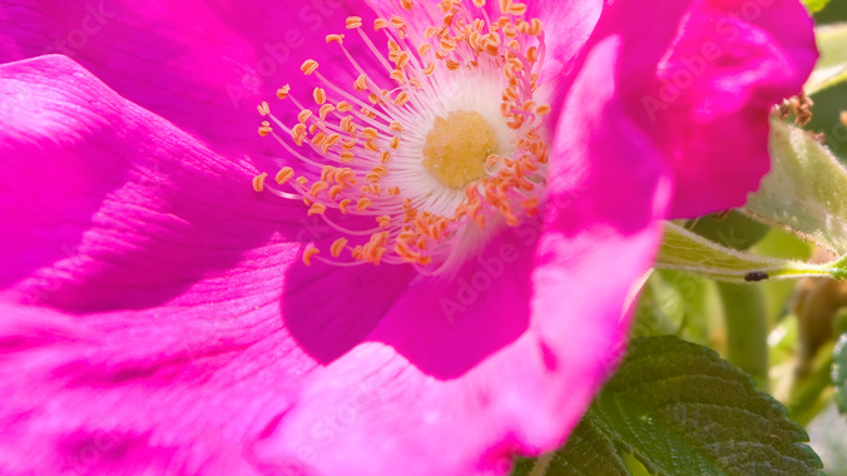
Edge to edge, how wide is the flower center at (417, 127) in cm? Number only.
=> 2.4
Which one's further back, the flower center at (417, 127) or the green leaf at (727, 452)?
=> flower center
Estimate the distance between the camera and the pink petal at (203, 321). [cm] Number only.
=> 17.5
